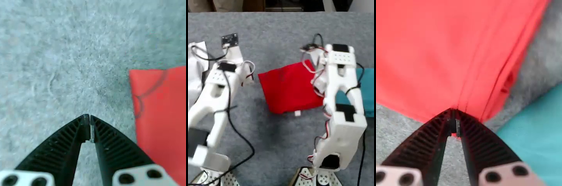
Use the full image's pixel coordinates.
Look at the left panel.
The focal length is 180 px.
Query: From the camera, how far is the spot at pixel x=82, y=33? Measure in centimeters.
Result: 15.6
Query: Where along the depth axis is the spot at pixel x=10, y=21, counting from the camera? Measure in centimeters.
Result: 15.1
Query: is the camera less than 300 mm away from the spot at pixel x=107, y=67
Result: yes
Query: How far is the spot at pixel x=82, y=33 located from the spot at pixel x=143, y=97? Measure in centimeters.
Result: 8.0
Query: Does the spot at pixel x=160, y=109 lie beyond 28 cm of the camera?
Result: no
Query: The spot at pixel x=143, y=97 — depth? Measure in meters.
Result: 0.161
